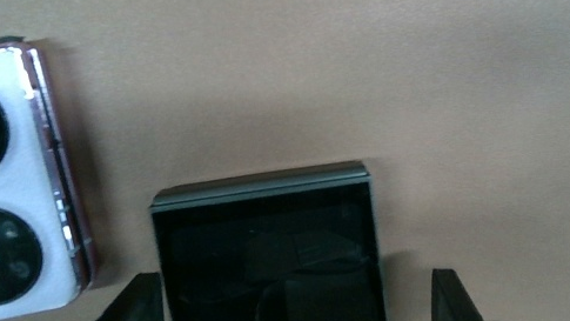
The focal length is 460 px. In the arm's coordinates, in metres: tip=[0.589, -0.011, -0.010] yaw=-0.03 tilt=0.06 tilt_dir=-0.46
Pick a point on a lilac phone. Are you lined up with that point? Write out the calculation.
Lilac phone: pixel (1, 196)
Where the gripper would land: (299, 279)
Error right in the image ~ -0.091 m
Error up in the image ~ 0.039 m
Image right, in the arm's axes = (cos(yaw), sin(yaw)) = (cos(-0.03), sin(-0.03)) = (1.000, -0.030)
Image up, in the arm's axes = (-sin(yaw), cos(yaw)) = (0.030, 1.000)
Move = error right * image right + error up * image up = -0.091 * (1.000, -0.030) + 0.039 * (0.030, 1.000) = (-0.090, 0.042) m
Target = tip + move = (0.589, -0.011) + (-0.090, 0.042) = (0.499, 0.031) m
Length of the move = sqrt((-0.090)**2 + 0.042**2) = 0.099 m
Lined up (within 0.02 m)? 0.099 >= 0.02, so no
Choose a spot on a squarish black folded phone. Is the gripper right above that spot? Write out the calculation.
Squarish black folded phone: pixel (272, 272)
Where the gripper would land: (299, 279)
Error right in the image ~ -0.008 m
Error up in the image ~ 0.010 m
Image right, in the arm's axes = (cos(yaw), sin(yaw)) = (cos(-0.03), sin(-0.03)) = (1.000, -0.030)
Image up, in the arm's axes = (-sin(yaw), cos(yaw)) = (0.030, 1.000)
Move = error right * image right + error up * image up = -0.008 * (1.000, -0.030) + 0.010 * (0.030, 1.000) = (-0.008, 0.010) m
Target = tip + move = (0.589, -0.011) + (-0.008, 0.010) = (0.581, -0.001) m
Length of the move = sqrt((-0.008)**2 + 0.010**2) = 0.013 m
Lined up (within 0.02 m)? 0.013 < 0.02, so yes
